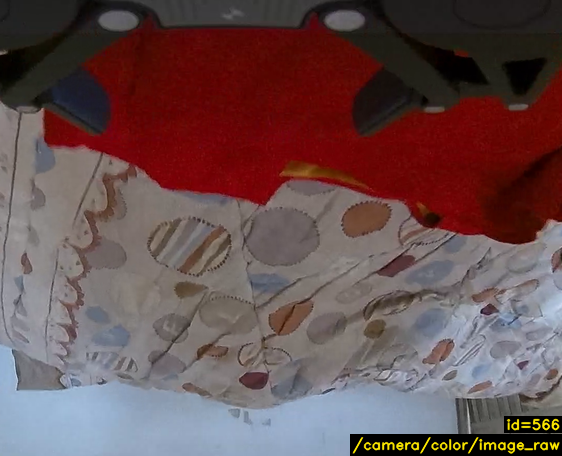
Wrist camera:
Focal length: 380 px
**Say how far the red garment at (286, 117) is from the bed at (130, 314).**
32.7 centimetres

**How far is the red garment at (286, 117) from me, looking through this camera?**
21.2 centimetres

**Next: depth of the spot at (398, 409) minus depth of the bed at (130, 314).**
116.0 centimetres

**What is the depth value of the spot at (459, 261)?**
45.0 centimetres

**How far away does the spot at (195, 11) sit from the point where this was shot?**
5.2 centimetres

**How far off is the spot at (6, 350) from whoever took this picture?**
100.9 centimetres

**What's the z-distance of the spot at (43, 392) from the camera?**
101.2 centimetres

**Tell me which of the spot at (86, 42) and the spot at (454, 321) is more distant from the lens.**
The spot at (454, 321)

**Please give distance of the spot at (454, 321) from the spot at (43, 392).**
121.1 centimetres

